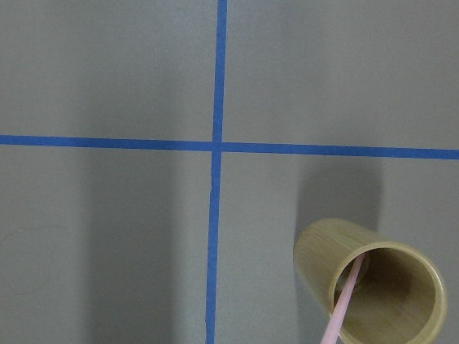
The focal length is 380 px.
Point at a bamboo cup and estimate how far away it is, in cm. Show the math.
Pixel: (398, 306)
Endpoints: (295, 260), (443, 322)
Size in the image = sqrt((443 - 295)^2 + (322 - 260)^2) = 160 px
True size ≈ 13.1 cm
Depth = focal length * true size / size in the image = 380 * 13.1 / 160 = 31.1 cm
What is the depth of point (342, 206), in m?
0.39
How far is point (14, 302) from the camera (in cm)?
39.2
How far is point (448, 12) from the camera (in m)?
0.39
